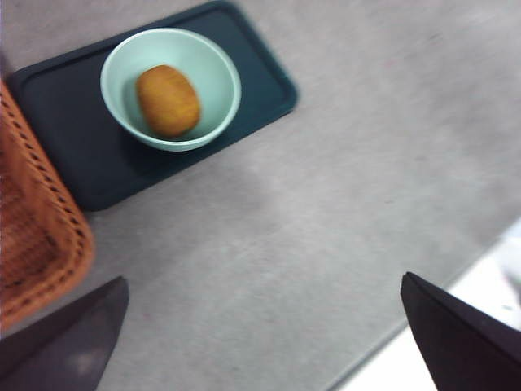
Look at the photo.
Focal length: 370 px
Suppose I mirror this picture across its horizontal axis. Would the brown wicker basket at pixel (45, 236) then appear on the right or left?
A: right
B: left
B
Suppose the image were accidentally flipped left-to-right. On which side of centre would the brown wicker basket at pixel (45, 236) then be, right or left?
A: left
B: right
B
